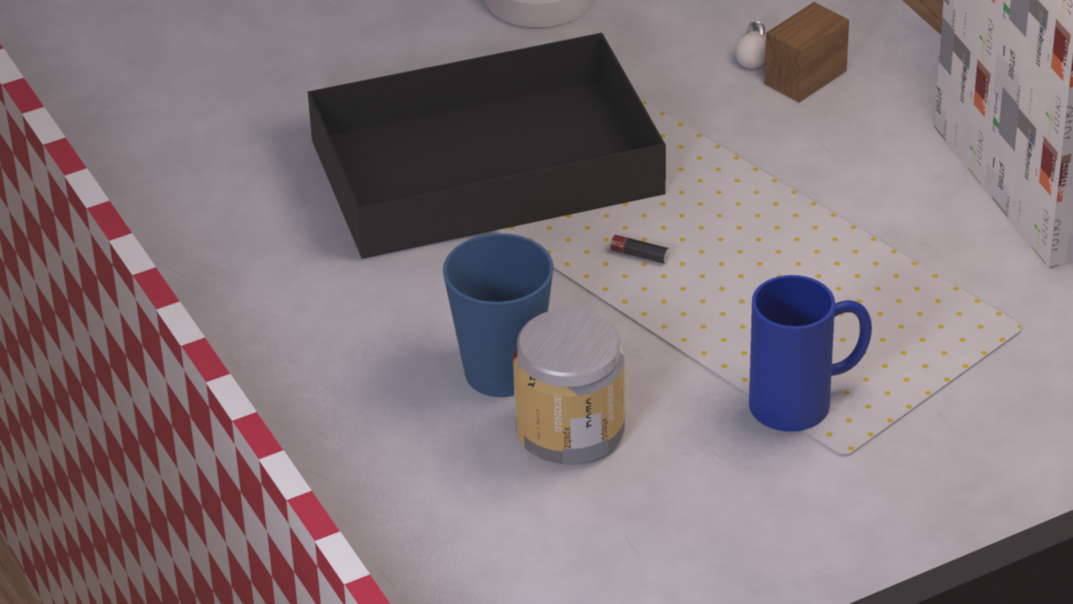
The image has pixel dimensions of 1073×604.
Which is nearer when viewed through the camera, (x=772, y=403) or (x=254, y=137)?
(x=772, y=403)

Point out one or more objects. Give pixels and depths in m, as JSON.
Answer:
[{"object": "bulb", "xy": [752, 46], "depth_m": 2.825}, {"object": "cup", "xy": [495, 303], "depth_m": 2.426}]

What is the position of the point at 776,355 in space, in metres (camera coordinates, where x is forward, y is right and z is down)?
(2.415, 0.189, 0.042)

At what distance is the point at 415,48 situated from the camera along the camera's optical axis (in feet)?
9.462

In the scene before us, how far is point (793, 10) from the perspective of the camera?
291.7 centimetres

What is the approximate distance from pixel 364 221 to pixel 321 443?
237 mm

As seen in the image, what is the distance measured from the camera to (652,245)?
262.5cm

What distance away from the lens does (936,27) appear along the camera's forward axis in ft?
13.163

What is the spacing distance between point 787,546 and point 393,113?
25.06 inches

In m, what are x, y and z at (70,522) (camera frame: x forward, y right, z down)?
(2.957, -0.451, 0.213)

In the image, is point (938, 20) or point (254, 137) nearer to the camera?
point (254, 137)

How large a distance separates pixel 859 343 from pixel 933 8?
5.421 ft

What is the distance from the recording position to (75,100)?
9.300 ft

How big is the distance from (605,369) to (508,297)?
0.533 ft

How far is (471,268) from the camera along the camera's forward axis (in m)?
2.500

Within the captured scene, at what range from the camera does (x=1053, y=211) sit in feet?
8.458

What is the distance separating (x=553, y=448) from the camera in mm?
2428

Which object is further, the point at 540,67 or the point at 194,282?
the point at 540,67
